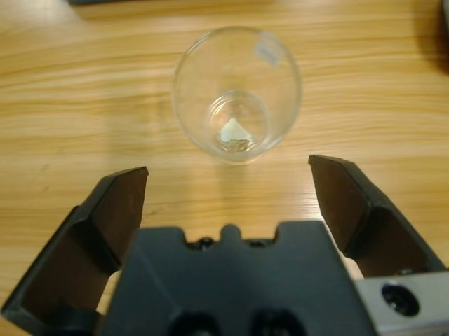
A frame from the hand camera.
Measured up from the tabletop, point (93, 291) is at twelve centimetres.
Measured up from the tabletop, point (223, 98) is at zero centimetres.
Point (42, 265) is fourteen centimetres above the tabletop.
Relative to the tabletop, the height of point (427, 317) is fifteen centimetres.
